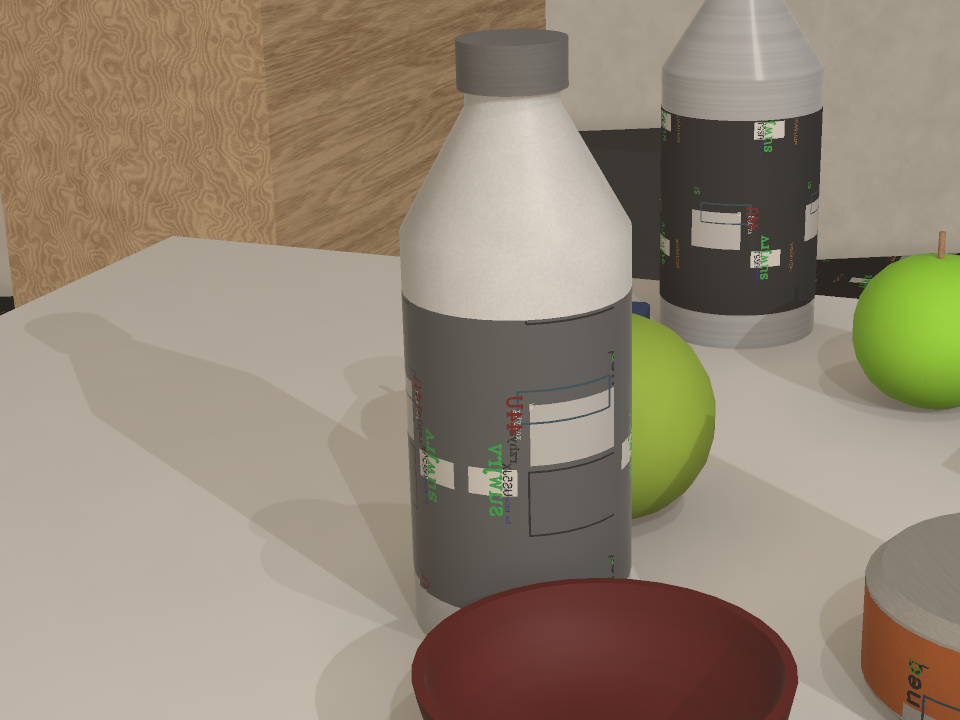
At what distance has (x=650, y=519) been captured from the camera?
55.7 cm

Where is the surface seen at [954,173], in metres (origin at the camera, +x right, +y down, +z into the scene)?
(1.115, -0.438, 3.951)

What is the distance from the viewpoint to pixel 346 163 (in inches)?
69.20

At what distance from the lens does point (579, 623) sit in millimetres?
456

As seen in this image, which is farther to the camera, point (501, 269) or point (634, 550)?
point (634, 550)

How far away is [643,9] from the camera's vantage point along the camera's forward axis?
3.773 m

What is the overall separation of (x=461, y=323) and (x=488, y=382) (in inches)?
0.68

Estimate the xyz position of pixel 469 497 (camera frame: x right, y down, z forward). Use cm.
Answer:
(-0.3, 3.7, 45.6)

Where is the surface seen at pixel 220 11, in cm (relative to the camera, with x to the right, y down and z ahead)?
(-24.4, -32.8, 158.2)

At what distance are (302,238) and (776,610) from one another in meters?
1.236

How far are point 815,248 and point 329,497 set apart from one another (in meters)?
0.260

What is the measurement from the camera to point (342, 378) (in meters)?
0.694

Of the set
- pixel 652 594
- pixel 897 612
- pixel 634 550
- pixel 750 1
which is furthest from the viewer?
pixel 750 1

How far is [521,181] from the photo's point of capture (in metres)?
0.434

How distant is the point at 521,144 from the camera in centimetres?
43.6

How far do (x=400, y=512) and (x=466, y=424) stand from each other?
0.411 ft

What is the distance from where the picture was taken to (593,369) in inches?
17.63

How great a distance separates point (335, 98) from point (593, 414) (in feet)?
4.302

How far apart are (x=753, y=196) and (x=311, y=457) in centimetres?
21.7

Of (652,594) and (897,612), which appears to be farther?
(652,594)

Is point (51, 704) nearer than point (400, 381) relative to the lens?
Yes

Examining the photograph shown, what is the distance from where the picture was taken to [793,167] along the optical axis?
2.277 ft

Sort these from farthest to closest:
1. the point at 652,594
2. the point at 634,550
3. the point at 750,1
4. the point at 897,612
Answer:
the point at 750,1
the point at 634,550
the point at 652,594
the point at 897,612
